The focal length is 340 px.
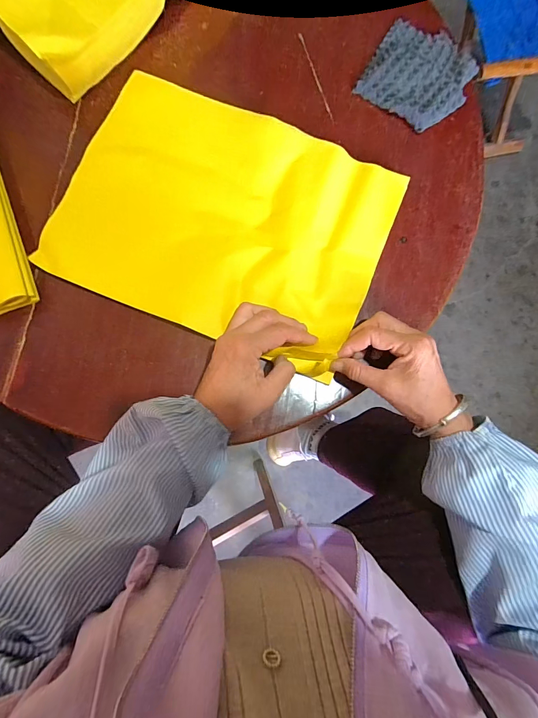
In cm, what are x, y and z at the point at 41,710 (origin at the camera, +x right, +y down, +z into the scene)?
(-10.5, 16.1, 15.6)

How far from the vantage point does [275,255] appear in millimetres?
385

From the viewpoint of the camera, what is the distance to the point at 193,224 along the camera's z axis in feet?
1.307

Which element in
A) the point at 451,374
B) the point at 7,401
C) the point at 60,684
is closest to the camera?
the point at 60,684

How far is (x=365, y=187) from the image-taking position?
0.401 m

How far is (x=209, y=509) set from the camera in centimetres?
83.7

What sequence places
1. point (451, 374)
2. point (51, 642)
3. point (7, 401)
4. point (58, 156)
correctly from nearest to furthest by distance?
1. point (51, 642)
2. point (7, 401)
3. point (58, 156)
4. point (451, 374)

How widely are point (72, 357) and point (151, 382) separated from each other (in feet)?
0.296

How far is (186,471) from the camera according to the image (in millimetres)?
289

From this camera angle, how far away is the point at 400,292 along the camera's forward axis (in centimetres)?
40.7

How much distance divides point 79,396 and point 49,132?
316mm

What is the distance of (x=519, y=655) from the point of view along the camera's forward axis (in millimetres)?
254

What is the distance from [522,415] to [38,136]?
118.5cm

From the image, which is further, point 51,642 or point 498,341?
point 498,341

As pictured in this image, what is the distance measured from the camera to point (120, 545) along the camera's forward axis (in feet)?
0.845

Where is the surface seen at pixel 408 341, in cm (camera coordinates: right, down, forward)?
(13.5, -1.7, 32.9)

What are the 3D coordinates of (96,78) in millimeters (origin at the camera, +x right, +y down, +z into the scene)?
(-204, -332, 401)

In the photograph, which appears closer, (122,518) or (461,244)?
(122,518)

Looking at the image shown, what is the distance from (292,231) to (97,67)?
0.975 ft

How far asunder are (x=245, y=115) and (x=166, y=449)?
38.4 cm

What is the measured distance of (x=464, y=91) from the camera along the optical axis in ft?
1.428

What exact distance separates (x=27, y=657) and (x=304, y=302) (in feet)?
1.163

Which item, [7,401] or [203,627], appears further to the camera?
[7,401]
